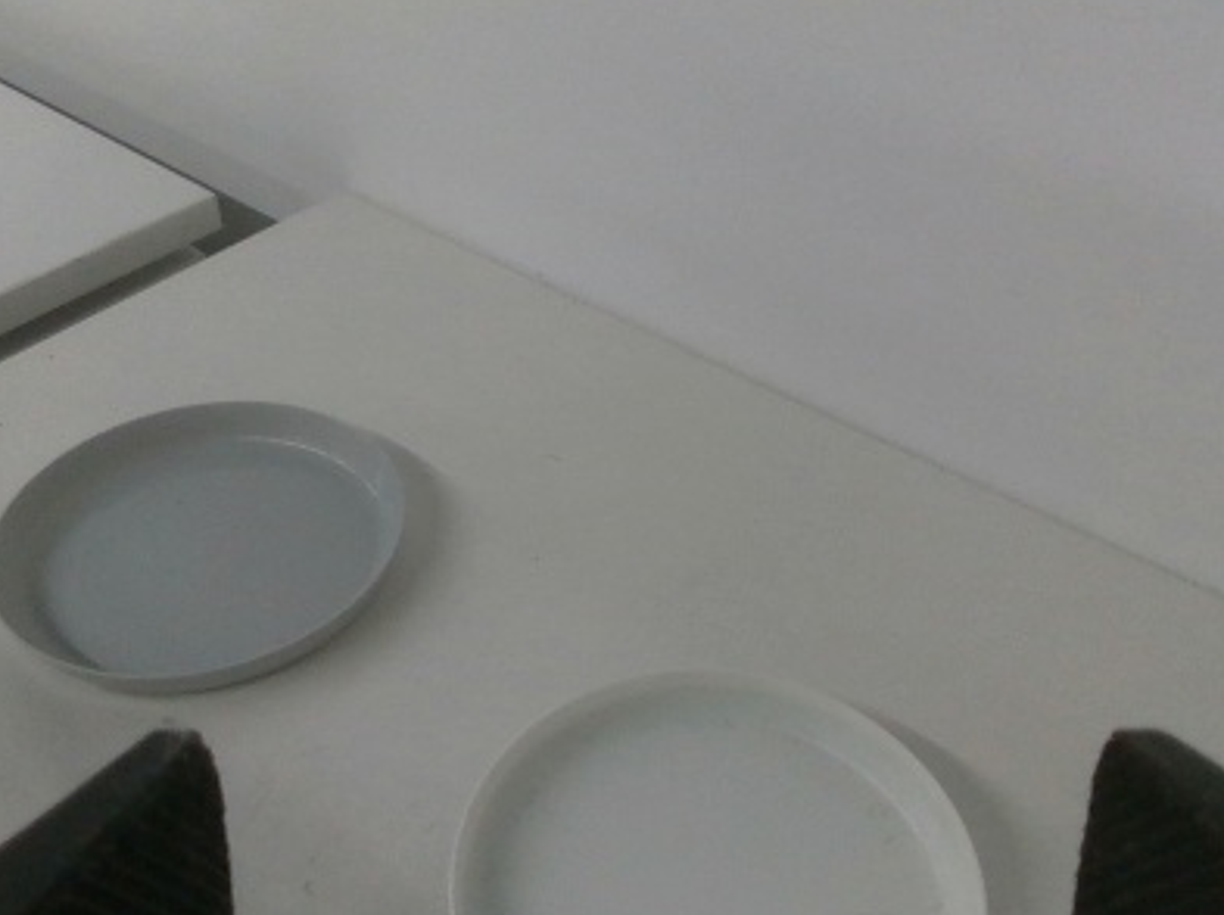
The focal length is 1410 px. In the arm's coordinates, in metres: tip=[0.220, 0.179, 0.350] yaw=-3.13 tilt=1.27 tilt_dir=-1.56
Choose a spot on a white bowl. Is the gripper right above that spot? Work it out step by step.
White bowl: at (721, 860)
Where the gripper would land: below the picture
Offset right in the picture: about 0.045 m
Offset up in the picture: about 0.254 m
Picture right, in the arm's axes = (cos(yaw), sin(yaw)) = (cos(-3.13), sin(-3.13)) = (-1.000, -0.012)
Picture up, in the arm's axes = (-sin(yaw), cos(yaw)) = (0.012, -1.000)
Move = offset right * picture right + offset up * picture up = 0.045 * (-1.000, -0.012) + 0.254 * (0.012, -1.000) = (-0.042, -0.255) m
Goal = tip + move = (0.220, 0.179) + (-0.042, -0.255) = (0.178, -0.076) m
Distance to move = sqrt((-0.042)^2 + (-0.255)^2) = 0.258 m
Lined up (within 0.02 m)? 0.258 >= 0.02, so no
